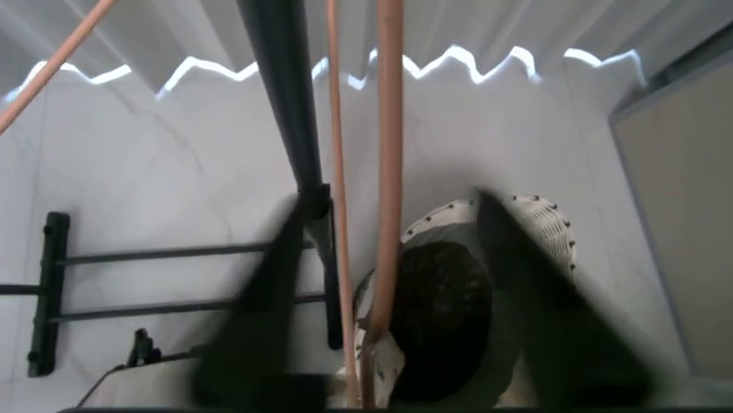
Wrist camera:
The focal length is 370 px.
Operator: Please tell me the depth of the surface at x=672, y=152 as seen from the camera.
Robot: 98.3 centimetres
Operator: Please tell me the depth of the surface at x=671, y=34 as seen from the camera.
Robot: 111.5 centimetres
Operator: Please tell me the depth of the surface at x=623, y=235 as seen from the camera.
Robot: 107.3 centimetres
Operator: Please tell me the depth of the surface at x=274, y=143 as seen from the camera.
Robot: 107.1 centimetres
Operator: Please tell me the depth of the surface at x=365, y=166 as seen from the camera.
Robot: 107.9 centimetres
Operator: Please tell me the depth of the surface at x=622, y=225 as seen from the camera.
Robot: 108.2 centimetres
